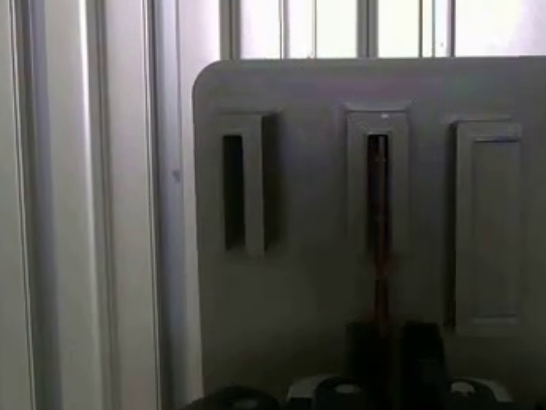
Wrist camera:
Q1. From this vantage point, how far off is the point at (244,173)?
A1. 16 centimeters

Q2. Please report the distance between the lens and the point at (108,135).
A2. 19 centimeters

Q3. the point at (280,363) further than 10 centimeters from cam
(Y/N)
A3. Y

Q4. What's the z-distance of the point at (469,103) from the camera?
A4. 16 centimeters

